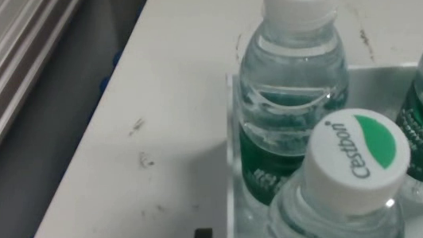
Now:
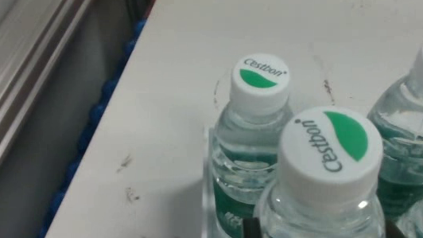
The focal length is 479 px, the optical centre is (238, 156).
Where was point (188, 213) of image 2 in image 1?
[209, 179]
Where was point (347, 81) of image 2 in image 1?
[387, 32]
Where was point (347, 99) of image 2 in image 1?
[387, 51]
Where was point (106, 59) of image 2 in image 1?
[117, 31]
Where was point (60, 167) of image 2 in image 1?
[70, 144]
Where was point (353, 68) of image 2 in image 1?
[393, 18]
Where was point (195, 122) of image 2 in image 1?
[215, 80]
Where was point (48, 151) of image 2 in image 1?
[57, 126]
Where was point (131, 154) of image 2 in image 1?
[144, 116]
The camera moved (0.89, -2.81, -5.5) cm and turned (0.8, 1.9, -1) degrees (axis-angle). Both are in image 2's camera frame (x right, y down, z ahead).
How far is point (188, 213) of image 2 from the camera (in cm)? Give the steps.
Match in image 1: (209, 179)
Lens distortion: small
With the camera's turn undone = (209, 179) rotated by (-0.8, -1.9, 1) degrees = (193, 185)
Shift in y = 185 - 213 = -28 px
Pixels from centre = 185 - 156 = 29 px
Depth = (focal length · move down - pixels from centre · move ahead) / shift = (479 · (-2.81) - 29 · (-5.5)) / (-28) = (-1345.99 - (-159.5)) / (-28) = -1186.49 / (-28) = 42.4 cm
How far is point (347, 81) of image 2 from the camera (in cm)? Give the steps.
Match in image 1: (387, 32)
Lens distortion: small
With the camera's turn undone = (387, 32) rotated by (-0.8, -1.9, 1) degrees = (371, 43)
Shift in y = 43 - 81 = -38 px
Pixels from centre = 43 - 156 = -113 px
Depth = (focal length · move down - pixels from centre · move ahead) / shift = (479 · (-2.81) - (-113) · (-5.5)) / (-38) = (-1345.99 - 621.5) / (-38) = -1967.49 / (-38) = 51.8 cm
